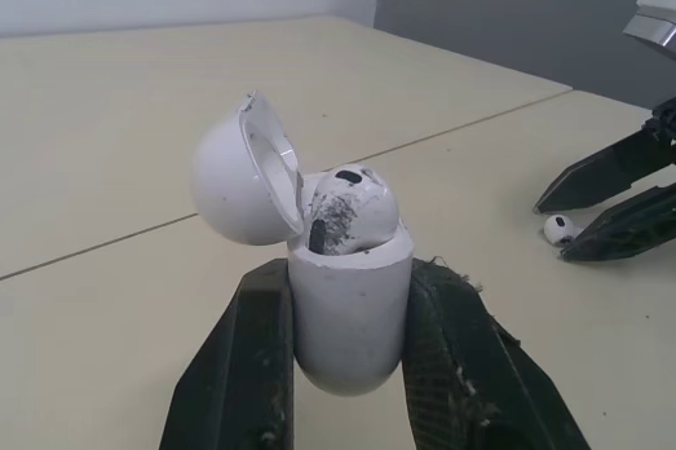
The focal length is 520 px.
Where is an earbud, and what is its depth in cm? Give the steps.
Location: (560, 230)
Edges: (548, 218), (571, 241)
Span in the image = √((571 - 548)² + (241 - 218)²) = 33 px
Real span ≈ 1.7 cm
Distance = focal length · real span / span in the image = 520 · 1.7 / 33 = 26.8 cm
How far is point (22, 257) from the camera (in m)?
0.23
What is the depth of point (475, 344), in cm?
6.7
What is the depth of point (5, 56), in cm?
49.5
